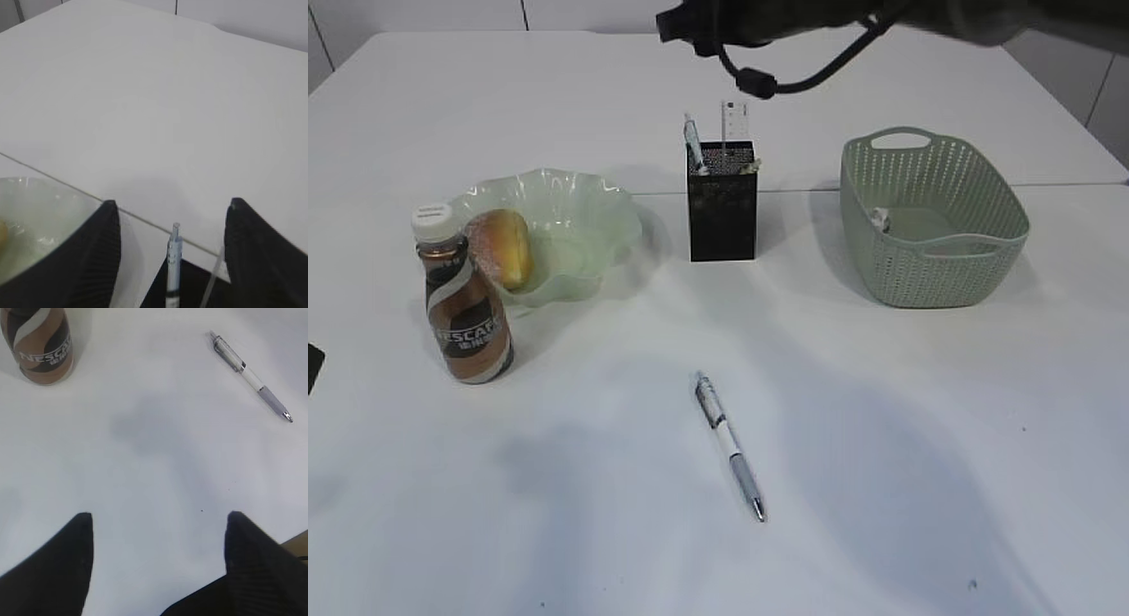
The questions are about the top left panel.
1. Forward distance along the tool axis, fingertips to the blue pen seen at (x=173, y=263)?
0.084 meters from the fingertips.
